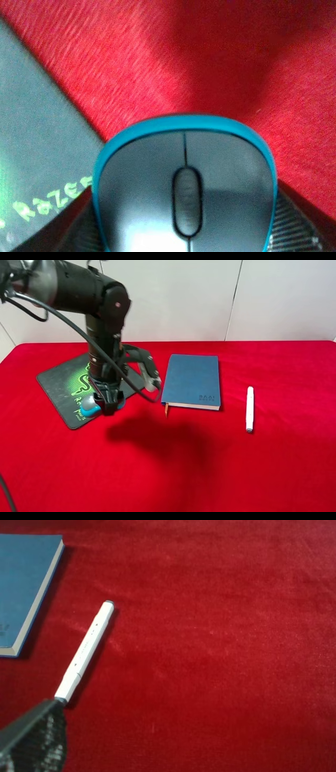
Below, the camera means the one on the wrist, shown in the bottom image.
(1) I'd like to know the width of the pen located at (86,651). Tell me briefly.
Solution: 0.019m, roughly.
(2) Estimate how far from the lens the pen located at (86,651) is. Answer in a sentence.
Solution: I'd estimate 0.346m.
